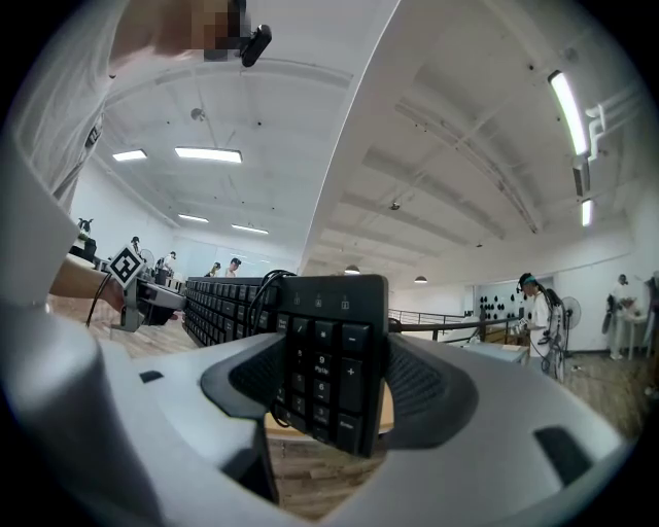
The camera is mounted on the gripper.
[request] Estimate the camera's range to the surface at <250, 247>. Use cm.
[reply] 536.1 cm
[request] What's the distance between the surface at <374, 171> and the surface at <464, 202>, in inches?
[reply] 87.0 in
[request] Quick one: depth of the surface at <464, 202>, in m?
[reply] 2.778 m
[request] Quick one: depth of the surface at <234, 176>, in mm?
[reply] 3192 mm
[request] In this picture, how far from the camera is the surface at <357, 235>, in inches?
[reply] 206.8 in
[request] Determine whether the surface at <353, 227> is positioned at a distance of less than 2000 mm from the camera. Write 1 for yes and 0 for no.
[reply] 0
